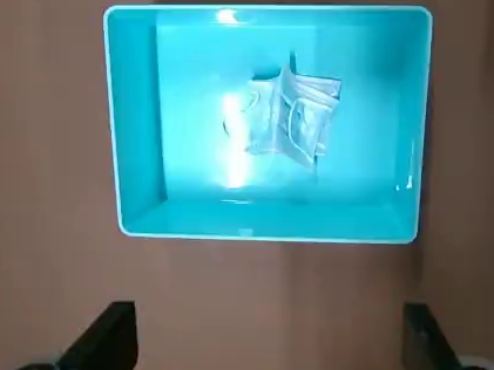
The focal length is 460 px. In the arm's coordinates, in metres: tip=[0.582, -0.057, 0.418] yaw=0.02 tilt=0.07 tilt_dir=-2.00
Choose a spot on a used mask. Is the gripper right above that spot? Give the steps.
Used mask: pixel (286, 116)
Where the gripper would land: (305, 141)
Error right in the image ≈ -0.022 m
Error up in the image ≈ 0.031 m
Image right, in the arm's axes = (cos(yaw), sin(yaw)) = (cos(0.02), sin(0.02)) = (1.000, 0.020)
Image up, in the arm's axes = (-sin(yaw), cos(yaw)) = (-0.020, 1.000)
Move = error right · image right + error up · image up = -0.022 · (1.000, 0.020) + 0.031 · (-0.020, 1.000) = (-0.023, 0.031) m
New position = tip + move = (0.582, -0.057) + (-0.023, 0.031) = (0.559, -0.026) m
Distance to move = √((-0.023)² + 0.031²) = 0.039 m
Lined up (within 0.02 m)? 0.039 ≥ 0.02, so no
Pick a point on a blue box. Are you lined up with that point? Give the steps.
Blue box: pixel (268, 225)
Where the gripper would land: (305, 141)
Error right in the image ≈ -0.041 m
Error up in the image ≈ -0.088 m
Image right, in the arm's axes = (cos(yaw), sin(yaw)) = (cos(0.02), sin(0.02)) = (1.000, 0.020)
Image up, in the arm's axes = (-sin(yaw), cos(yaw)) = (-0.020, 1.000)
Move = error right · image right + error up · image up = -0.041 · (1.000, 0.020) + (-0.088) · (-0.020, 1.000) = (-0.039, -0.089) m
New position = tip + move = (0.582, -0.057) + (-0.039, -0.089) = (0.543, -0.146) m
Distance to move = √((-0.039)² + (-0.089)²) = 0.097 m
Lined up (within 0.02 m)? 0.097 ≥ 0.02, so no
